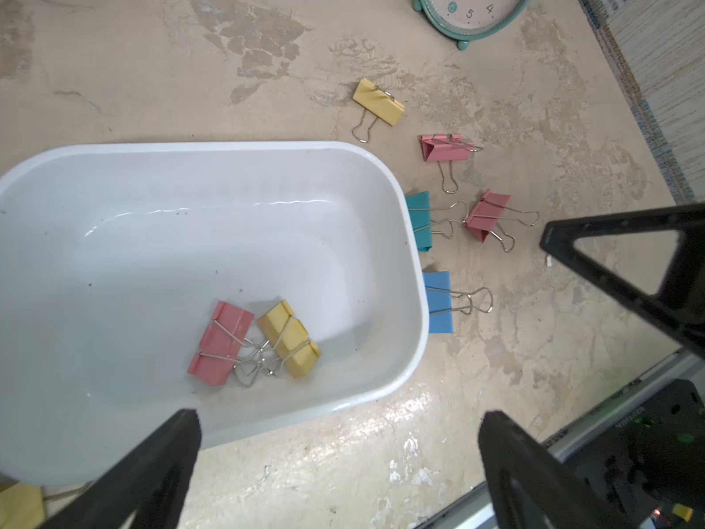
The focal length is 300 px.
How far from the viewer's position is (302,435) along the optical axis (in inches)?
8.71

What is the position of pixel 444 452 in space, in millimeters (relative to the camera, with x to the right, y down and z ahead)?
(76, 146, 252)

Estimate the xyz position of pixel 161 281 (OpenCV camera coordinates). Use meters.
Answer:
(-0.136, 0.011, 0.207)

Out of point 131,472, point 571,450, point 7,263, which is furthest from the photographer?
point 571,450

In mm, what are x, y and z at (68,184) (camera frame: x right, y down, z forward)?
(-169, -44, 170)

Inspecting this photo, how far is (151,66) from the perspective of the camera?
0.771 feet

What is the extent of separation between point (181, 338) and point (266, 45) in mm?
254

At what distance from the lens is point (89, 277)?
0.193 m

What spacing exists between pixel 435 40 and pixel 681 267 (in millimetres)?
320

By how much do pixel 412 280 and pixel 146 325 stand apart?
18.4 centimetres

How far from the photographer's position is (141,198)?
0.666ft

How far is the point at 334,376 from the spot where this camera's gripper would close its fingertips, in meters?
0.133

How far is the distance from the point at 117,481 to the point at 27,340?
6.09 inches

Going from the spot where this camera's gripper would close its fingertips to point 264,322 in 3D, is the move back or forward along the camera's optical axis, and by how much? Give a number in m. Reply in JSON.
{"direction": "forward", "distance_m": 0.119}

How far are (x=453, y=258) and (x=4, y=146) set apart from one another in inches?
14.06

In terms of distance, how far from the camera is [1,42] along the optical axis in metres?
0.205

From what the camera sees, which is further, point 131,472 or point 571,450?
point 571,450

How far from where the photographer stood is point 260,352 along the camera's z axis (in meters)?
0.218

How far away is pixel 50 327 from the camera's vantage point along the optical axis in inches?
6.79

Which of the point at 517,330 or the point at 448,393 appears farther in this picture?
the point at 517,330

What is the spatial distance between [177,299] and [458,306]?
0.235 metres

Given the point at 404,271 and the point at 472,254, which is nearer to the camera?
the point at 404,271

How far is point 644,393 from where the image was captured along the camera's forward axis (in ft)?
1.070

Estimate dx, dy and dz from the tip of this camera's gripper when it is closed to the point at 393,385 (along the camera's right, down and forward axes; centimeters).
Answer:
(2.7, 2.0, 8.4)

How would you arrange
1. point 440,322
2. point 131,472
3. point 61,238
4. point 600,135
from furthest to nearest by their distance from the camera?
point 600,135, point 440,322, point 61,238, point 131,472

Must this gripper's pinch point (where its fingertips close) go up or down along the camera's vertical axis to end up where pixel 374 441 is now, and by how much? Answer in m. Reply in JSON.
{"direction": "down", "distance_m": 0.081}

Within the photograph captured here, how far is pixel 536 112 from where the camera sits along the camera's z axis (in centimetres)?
36.8
